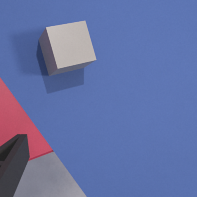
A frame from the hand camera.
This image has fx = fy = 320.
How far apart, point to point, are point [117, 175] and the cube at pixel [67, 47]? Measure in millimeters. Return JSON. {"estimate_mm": 137}
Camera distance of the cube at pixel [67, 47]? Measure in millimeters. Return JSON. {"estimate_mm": 276}
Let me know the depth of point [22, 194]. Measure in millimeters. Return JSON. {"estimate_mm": 981}
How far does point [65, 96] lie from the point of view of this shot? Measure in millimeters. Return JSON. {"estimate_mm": 309}
